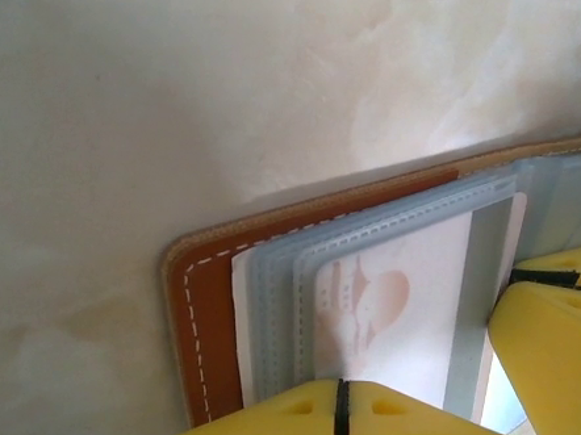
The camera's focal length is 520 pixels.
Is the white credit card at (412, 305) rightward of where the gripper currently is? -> Yes.
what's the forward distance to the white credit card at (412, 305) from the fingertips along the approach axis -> About 1.6 cm.
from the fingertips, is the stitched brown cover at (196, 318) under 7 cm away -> Yes.
